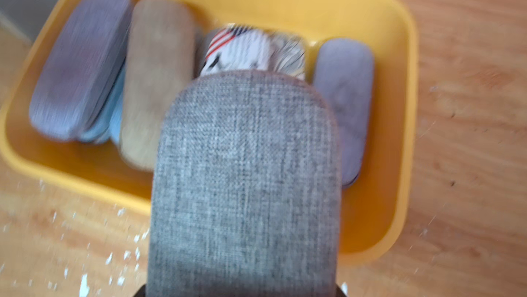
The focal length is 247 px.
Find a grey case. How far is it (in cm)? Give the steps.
Pixel: (243, 188)
Opposite edges: (150, 223), (338, 232)
Span in pixels = √((338 − 150)² + (232 − 223)²) = 188 px
Real span ≈ 5.7 cm
Depth = focal length × real span ÷ span in pixels = 247 × 5.7 ÷ 188 = 7.5 cm
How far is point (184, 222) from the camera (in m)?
0.073
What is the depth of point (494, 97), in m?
0.284
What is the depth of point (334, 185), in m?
0.074
